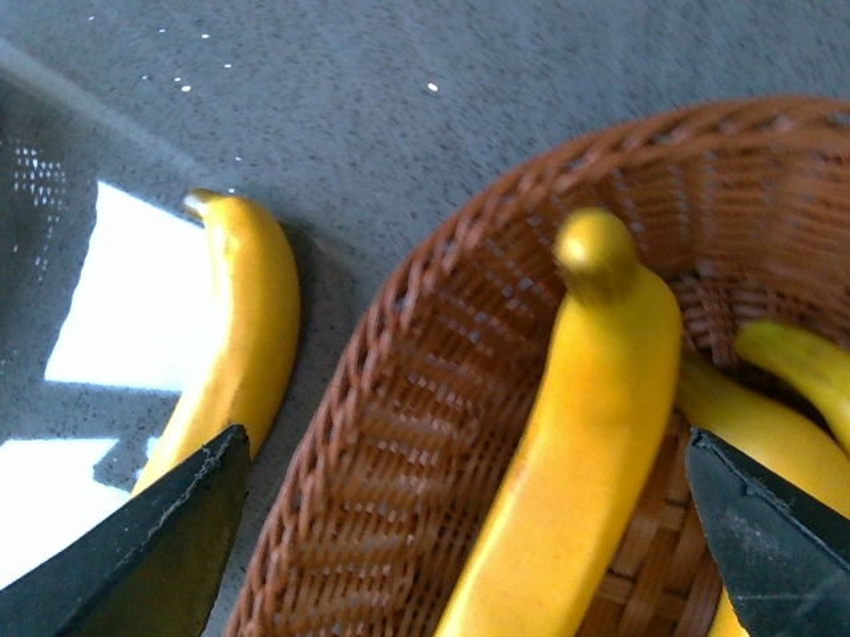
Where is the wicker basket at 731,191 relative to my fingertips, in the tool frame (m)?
0.081 m right, 0.027 m up and 0.077 m forward
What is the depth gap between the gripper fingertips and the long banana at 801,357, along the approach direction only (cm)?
5.0 cm
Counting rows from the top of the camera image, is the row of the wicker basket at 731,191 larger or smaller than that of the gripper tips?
smaller
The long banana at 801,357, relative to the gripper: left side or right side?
right
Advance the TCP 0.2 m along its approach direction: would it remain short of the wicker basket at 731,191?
no
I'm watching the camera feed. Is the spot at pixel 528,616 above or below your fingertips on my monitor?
below
